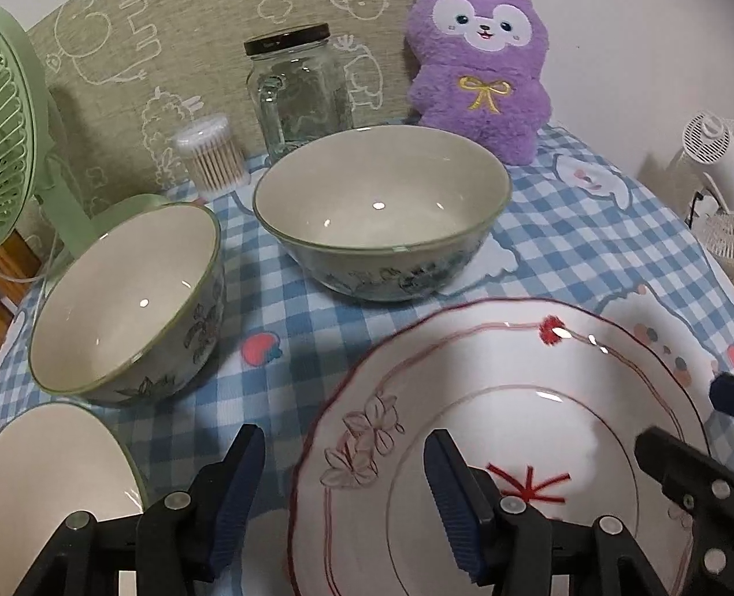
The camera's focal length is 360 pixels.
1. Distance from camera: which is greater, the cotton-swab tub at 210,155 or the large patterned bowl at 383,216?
the cotton-swab tub
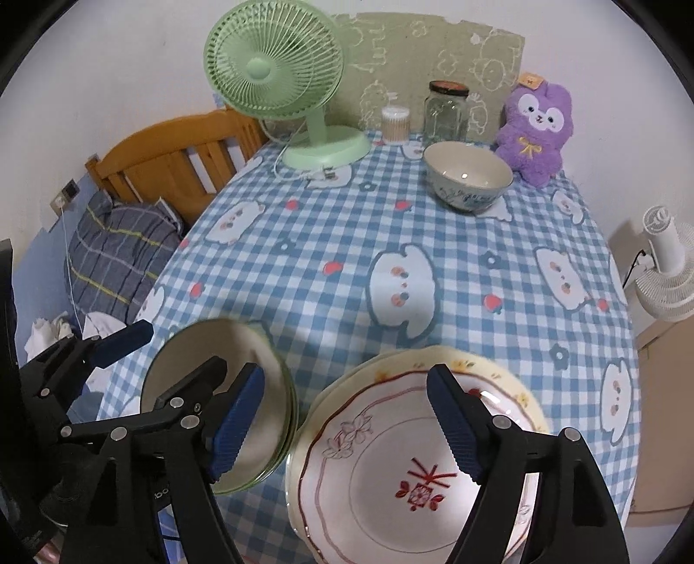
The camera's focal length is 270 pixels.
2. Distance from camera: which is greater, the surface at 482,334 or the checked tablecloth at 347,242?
the checked tablecloth at 347,242
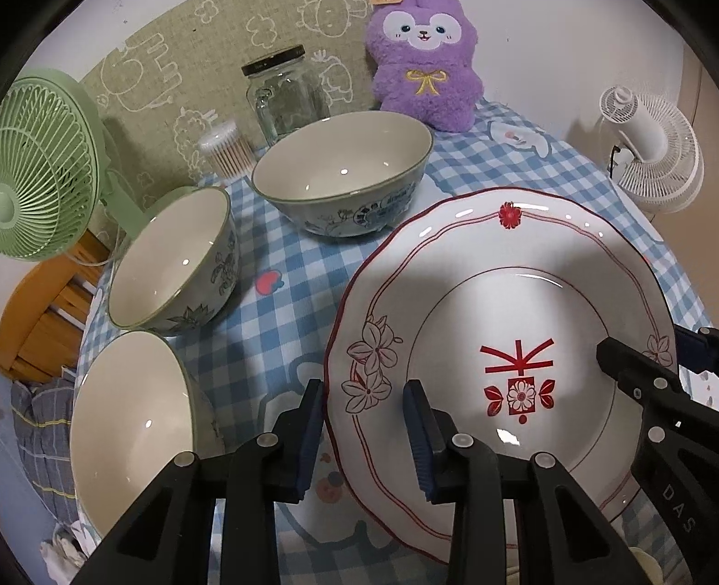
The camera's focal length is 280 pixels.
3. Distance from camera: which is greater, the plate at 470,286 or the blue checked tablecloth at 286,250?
the blue checked tablecloth
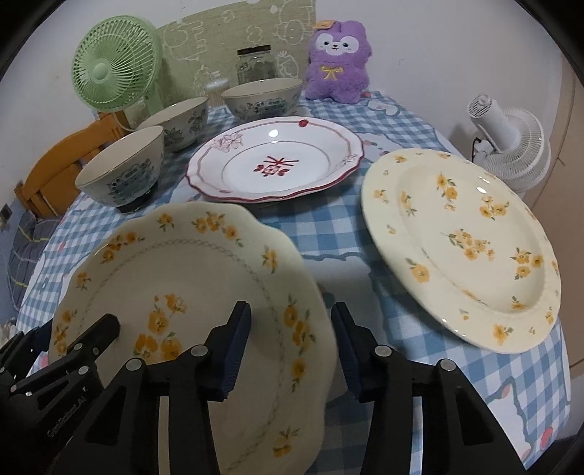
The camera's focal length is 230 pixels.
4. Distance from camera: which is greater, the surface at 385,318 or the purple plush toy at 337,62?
the purple plush toy at 337,62
